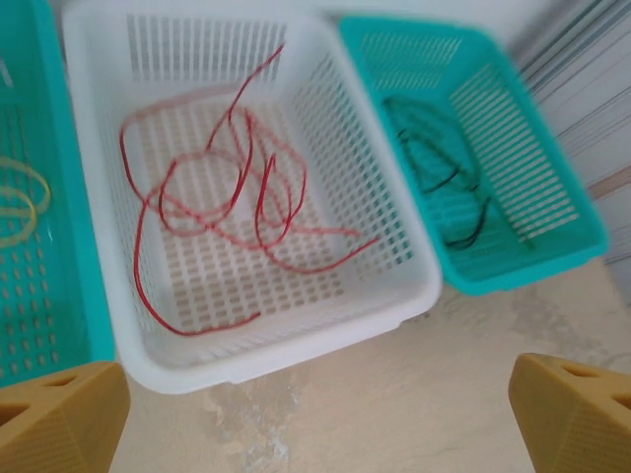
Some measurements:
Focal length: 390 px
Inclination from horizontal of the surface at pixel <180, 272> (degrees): 1 degree
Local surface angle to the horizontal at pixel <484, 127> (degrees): 77 degrees
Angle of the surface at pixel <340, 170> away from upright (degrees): 16 degrees
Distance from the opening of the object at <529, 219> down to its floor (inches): 4 inches
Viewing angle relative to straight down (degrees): 30 degrees
